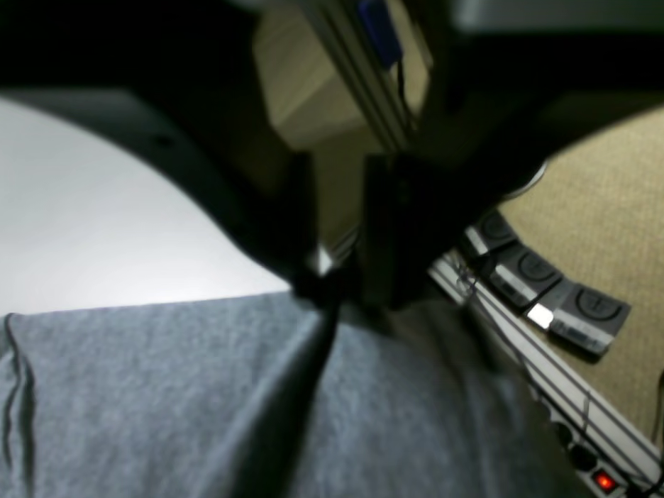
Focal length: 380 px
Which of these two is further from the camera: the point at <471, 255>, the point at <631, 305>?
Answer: The point at <471, 255> sits farther back.
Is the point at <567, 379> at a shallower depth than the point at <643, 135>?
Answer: Yep.
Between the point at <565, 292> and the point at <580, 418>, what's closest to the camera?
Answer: The point at <580, 418> sits closer.
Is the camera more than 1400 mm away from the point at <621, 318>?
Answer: Nope.
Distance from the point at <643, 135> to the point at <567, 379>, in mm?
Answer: Straight line: 564 mm.
